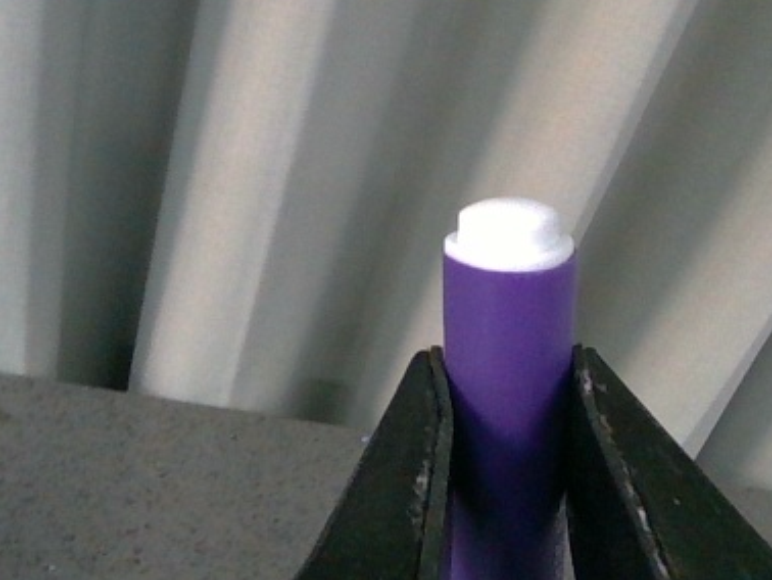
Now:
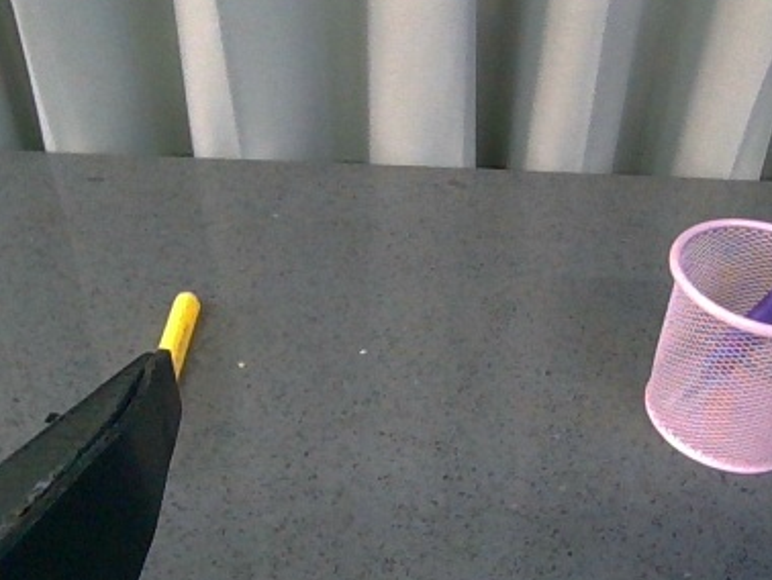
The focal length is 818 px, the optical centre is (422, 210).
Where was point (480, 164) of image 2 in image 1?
[72, 374]
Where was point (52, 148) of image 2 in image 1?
out of view
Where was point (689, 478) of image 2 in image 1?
out of view
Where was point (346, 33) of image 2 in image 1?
out of view
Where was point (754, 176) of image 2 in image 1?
hidden
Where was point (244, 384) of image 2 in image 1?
out of view
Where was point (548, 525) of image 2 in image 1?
out of view
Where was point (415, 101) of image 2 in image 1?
out of view
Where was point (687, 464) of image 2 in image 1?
out of view
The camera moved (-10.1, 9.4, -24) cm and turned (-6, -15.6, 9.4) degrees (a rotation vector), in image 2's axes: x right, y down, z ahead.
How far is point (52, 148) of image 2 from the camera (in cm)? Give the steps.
In image 1: out of view, so can't triangulate
Depth by eye ≈ 67.1 cm
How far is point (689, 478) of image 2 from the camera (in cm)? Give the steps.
In image 1: out of view, so can't triangulate
Depth by eye ≈ 40.1 cm
